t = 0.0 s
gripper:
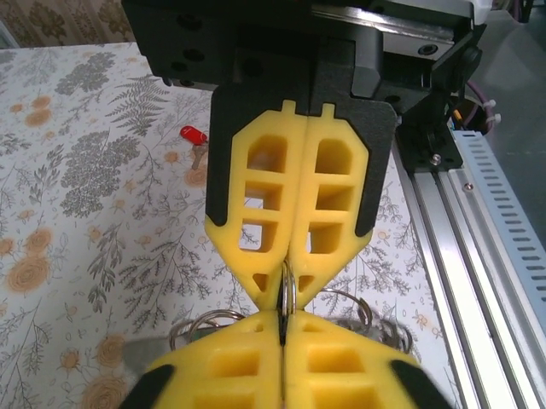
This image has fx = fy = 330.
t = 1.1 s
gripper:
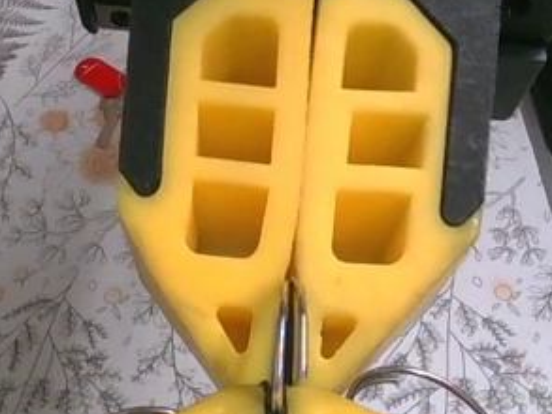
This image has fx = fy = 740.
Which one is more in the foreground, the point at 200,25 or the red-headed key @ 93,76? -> the point at 200,25
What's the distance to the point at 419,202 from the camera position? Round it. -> 4 inches
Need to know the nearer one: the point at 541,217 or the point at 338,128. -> the point at 338,128
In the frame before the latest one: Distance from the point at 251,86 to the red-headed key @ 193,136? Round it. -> 16 inches
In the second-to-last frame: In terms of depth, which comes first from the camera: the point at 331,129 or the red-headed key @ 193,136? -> the point at 331,129
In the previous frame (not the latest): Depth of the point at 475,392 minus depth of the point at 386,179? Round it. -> -5 inches
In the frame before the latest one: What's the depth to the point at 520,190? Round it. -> 16 inches
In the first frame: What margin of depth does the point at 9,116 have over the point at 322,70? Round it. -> 17 inches
